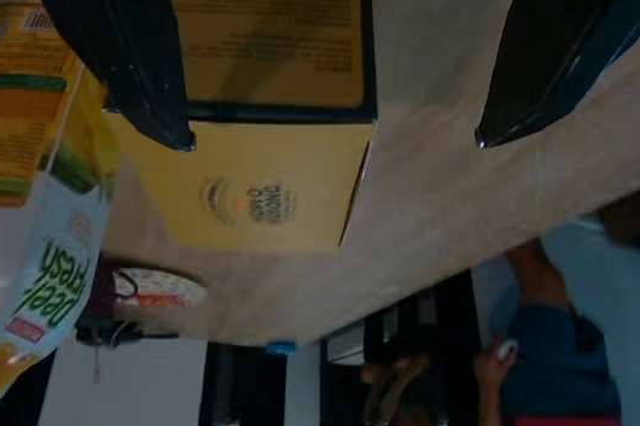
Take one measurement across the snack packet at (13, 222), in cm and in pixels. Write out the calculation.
Physical span: about 19.3 cm
Edge pixels: (13, 6), (13, 381)
Span in pixels = 381 - 6 = 375 px
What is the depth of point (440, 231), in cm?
51.4
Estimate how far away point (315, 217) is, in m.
0.204
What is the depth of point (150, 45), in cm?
8.2
